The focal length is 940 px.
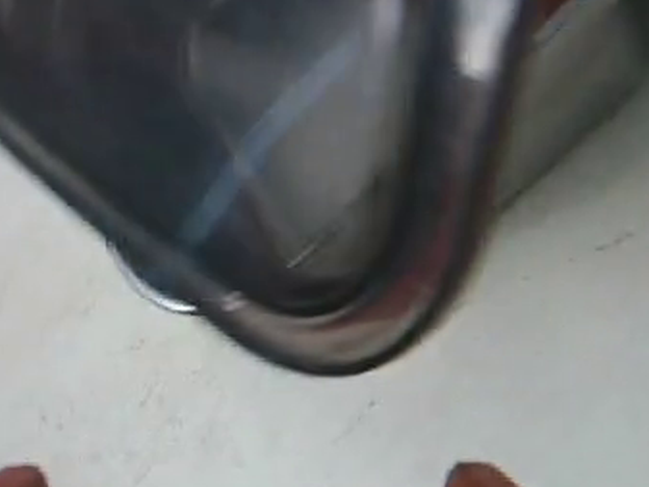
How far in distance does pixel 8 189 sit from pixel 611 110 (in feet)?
0.76

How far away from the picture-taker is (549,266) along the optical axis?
0.23 m

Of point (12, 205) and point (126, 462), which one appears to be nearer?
point (126, 462)

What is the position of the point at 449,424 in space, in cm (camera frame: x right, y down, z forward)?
(3.1, 4.5, 24.0)

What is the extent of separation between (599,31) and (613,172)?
0.04 m

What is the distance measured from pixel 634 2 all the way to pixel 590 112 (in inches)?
1.36

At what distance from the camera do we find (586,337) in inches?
8.89

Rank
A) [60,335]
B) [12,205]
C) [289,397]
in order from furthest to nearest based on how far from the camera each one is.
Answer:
1. [12,205]
2. [60,335]
3. [289,397]

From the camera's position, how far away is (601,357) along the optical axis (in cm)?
22.3

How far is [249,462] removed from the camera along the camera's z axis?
0.27m

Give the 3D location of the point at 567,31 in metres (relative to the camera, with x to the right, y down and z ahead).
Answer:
(0.046, -0.040, 0.191)

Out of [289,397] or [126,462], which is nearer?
[289,397]

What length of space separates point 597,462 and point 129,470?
0.15 m

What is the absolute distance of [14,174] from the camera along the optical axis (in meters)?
0.36

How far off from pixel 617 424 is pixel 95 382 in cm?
17.1

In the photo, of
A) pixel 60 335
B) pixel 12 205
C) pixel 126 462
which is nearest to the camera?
pixel 126 462

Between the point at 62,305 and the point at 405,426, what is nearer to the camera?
the point at 405,426

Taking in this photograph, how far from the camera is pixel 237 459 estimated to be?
0.897 ft

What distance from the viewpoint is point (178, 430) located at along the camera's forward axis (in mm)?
288

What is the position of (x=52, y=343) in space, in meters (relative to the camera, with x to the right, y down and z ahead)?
(-0.096, 0.035, 0.328)

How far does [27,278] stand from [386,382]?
15.8cm

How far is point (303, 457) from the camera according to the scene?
26.1cm

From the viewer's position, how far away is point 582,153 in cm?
23.5
